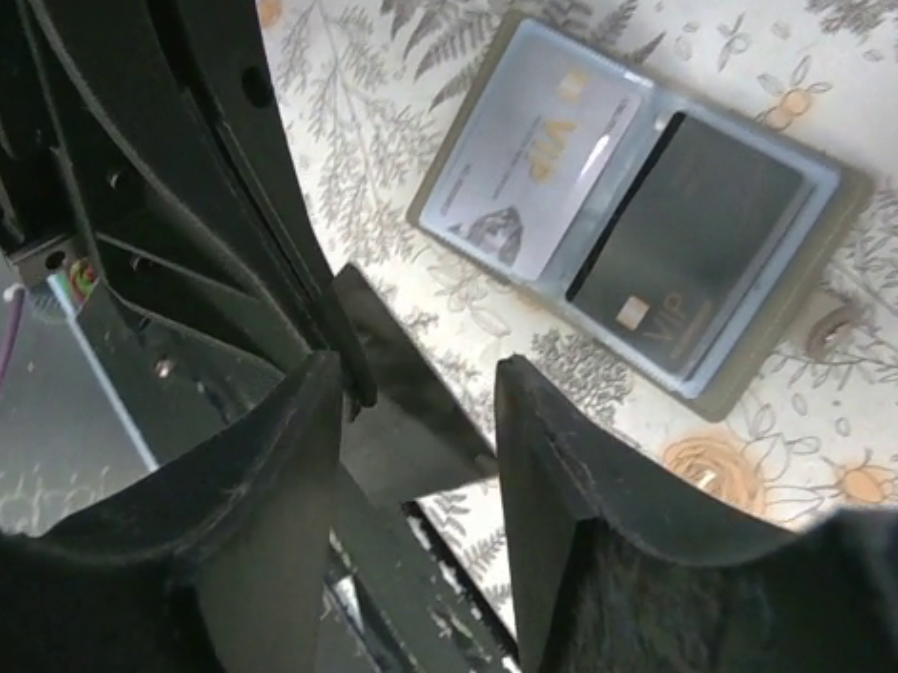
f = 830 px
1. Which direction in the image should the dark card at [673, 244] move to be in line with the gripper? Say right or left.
left
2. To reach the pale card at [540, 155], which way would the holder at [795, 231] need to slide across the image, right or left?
left
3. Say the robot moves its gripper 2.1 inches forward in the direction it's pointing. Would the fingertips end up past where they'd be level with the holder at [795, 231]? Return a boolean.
False
